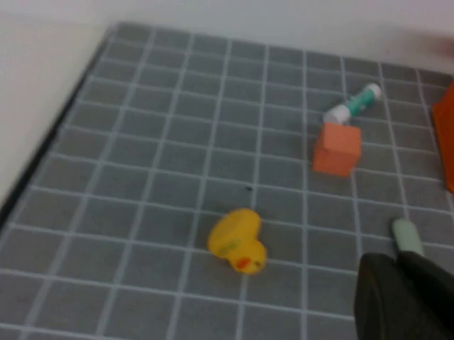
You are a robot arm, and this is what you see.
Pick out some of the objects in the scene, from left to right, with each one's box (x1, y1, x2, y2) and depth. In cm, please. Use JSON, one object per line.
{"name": "yellow rubber duck", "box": [208, 208, 267, 274], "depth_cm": 32.5}
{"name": "orange box", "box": [312, 123, 362, 176], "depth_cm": 40.9}
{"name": "teal and white tube", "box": [323, 84, 382, 124], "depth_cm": 46.8}
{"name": "orange box", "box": [432, 83, 454, 193], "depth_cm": 49.3}

